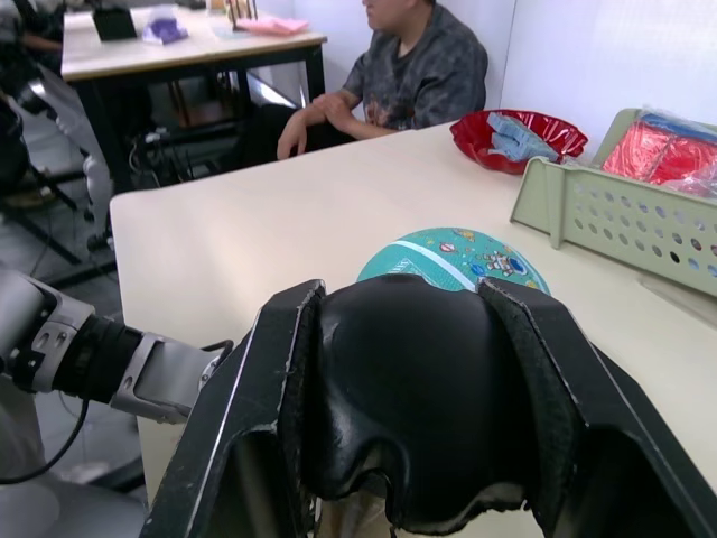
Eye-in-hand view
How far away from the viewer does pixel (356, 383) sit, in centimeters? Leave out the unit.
6.9
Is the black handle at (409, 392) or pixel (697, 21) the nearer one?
black handle at (409, 392)
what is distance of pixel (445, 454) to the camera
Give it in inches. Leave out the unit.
2.5
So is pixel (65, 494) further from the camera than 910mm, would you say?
no
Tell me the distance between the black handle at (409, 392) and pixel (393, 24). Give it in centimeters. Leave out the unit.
134.9
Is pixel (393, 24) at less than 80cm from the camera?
no
